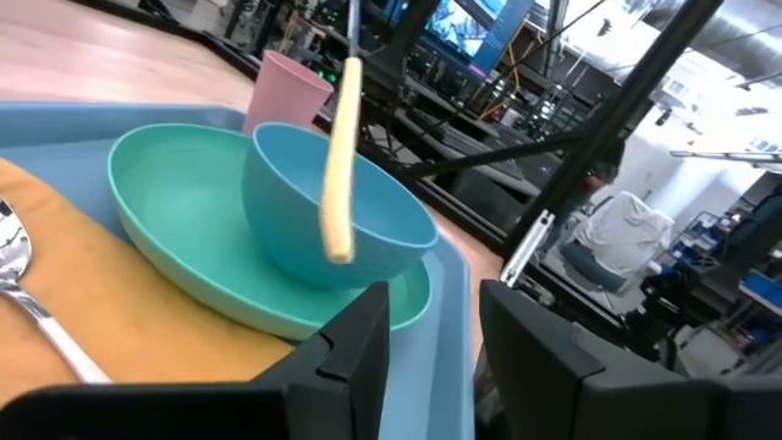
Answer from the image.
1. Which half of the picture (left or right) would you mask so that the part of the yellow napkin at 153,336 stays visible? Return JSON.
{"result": "right"}
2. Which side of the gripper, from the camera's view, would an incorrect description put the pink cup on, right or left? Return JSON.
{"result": "right"}
